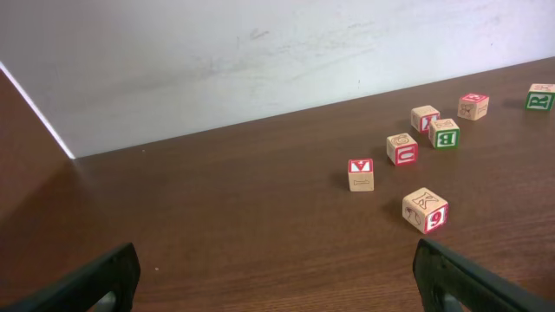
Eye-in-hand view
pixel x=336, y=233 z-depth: 31.5 cm
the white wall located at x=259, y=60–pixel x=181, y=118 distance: 22.2 cm
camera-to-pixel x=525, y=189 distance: 30.8 cm
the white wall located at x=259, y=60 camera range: 57.2 cm
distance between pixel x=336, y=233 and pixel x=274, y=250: 7.2 cm
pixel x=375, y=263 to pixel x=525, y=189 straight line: 19.3 cm
